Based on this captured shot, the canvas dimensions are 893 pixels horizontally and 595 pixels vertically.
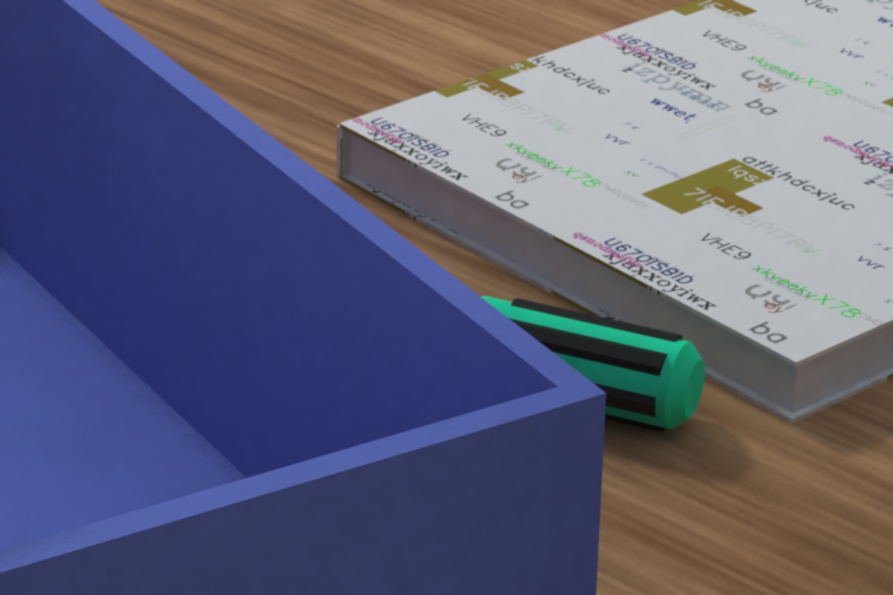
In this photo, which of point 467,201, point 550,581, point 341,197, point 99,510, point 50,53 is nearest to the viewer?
point 550,581

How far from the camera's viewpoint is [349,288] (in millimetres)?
579

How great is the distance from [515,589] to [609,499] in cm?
11.0

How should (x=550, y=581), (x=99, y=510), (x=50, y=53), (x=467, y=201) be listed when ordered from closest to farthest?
(x=550, y=581) → (x=99, y=510) → (x=50, y=53) → (x=467, y=201)

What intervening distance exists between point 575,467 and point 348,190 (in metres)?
0.239

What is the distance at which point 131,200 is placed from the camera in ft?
2.138

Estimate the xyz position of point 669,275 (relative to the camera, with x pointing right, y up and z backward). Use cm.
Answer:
(4.7, 0.5, -68.9)

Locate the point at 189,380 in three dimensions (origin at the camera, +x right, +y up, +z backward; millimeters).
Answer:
(-51, -16, -648)

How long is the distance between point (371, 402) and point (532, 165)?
16.4cm

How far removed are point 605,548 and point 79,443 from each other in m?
0.106

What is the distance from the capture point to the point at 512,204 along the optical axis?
2.354ft

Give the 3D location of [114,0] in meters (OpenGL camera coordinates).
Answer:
(-0.086, 0.077, -0.849)

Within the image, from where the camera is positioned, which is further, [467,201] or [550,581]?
[467,201]

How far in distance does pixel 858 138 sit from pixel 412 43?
0.433 ft

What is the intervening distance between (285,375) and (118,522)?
12.7 centimetres

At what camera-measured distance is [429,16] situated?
0.844 m

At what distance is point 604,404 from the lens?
523mm

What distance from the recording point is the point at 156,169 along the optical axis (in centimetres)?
63.8

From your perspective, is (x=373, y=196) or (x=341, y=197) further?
(x=373, y=196)

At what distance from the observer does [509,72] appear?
779mm

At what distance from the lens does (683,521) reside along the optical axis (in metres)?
0.630

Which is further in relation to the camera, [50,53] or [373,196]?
[373,196]

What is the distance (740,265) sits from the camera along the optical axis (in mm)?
694
